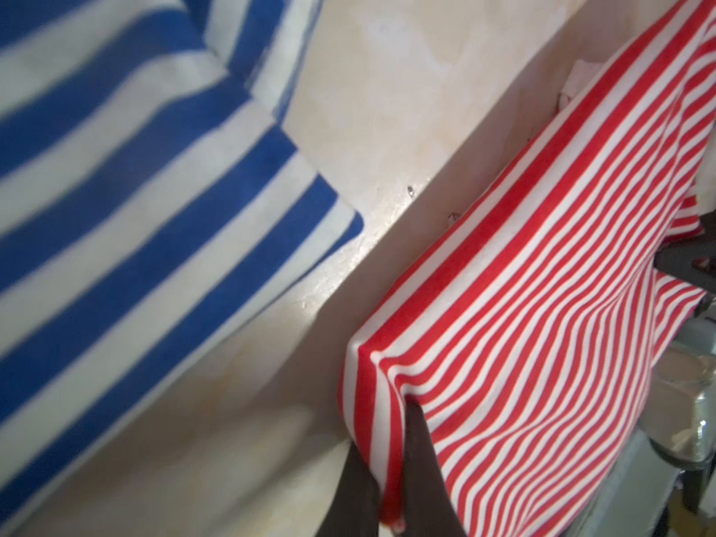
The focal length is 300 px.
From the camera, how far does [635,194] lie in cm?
10.9

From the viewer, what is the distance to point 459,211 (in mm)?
99

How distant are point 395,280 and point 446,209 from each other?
28 millimetres

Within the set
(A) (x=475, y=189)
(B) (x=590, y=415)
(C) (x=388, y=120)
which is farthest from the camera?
(B) (x=590, y=415)

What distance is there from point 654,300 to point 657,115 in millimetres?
117

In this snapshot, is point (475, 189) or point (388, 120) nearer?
point (388, 120)

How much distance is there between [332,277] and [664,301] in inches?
8.27

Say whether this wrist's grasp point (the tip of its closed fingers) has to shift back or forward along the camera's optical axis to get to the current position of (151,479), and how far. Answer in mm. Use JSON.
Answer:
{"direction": "back", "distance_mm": 20}

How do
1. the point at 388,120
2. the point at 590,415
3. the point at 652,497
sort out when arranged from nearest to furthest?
the point at 388,120, the point at 590,415, the point at 652,497

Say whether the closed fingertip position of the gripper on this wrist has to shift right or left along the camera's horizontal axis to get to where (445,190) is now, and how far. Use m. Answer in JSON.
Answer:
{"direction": "right", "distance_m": 0.020}

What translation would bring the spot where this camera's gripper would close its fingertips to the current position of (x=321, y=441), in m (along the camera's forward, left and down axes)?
(0.000, 0.019, 0.002)

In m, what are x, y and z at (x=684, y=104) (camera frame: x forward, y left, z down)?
(0.107, -0.132, -0.062)

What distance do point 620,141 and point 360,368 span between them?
0.108 metres

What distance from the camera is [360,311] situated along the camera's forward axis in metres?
0.090

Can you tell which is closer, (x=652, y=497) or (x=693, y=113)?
(x=693, y=113)

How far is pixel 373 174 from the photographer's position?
0.080 meters

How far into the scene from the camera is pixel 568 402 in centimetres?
13.3

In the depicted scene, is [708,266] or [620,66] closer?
[620,66]

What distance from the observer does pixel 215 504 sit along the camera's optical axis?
0.084 metres

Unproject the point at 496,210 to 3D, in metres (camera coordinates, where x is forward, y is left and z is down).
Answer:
(0.088, -0.042, -0.017)

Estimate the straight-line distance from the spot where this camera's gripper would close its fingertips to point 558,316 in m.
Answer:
0.080

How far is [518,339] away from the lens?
0.106 meters

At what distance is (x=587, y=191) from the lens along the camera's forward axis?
9.3 cm

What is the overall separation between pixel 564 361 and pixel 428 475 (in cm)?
9.5

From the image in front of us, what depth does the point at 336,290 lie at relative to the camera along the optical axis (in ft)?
0.278

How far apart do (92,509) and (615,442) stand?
0.769 feet

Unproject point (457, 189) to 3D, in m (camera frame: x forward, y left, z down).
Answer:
(0.096, -0.033, -0.024)
